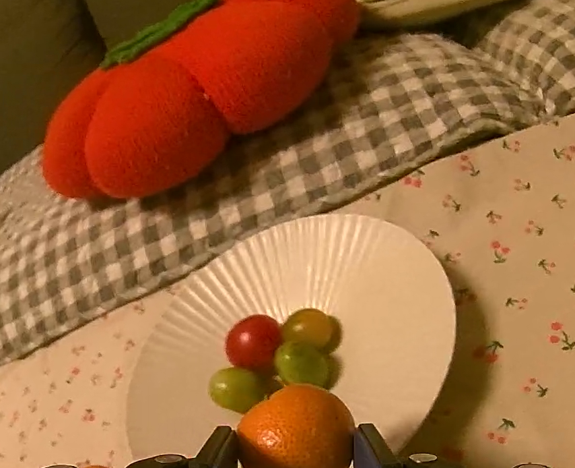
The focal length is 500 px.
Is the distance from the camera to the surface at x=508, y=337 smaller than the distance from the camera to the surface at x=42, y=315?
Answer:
Yes.
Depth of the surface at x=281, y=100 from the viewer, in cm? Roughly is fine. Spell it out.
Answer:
Forty-one centimetres.
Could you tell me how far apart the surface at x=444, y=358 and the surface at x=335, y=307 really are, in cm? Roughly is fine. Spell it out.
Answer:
Eleven centimetres.
